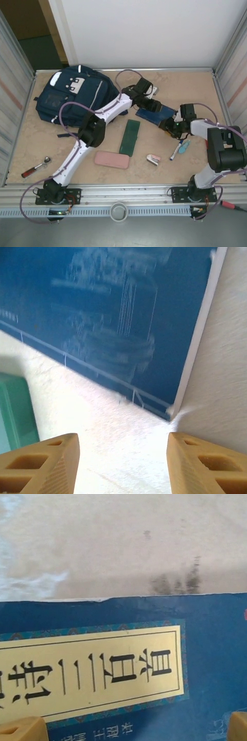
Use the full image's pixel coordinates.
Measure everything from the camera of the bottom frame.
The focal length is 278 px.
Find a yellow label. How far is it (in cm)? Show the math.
Position in the image: (54, 673)
Edge pixels: (51, 637), (59, 720)
Size in pixels = √((59 - 51)² + (720 - 637)²) = 83 px
True size ≈ 3.0 cm
Distance from the camera = focal length · true size / size in pixels = 278 · 3.0 / 83 = 10.0 cm
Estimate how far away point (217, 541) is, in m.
0.152
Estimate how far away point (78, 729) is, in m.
0.102
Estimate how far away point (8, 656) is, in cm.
9.4
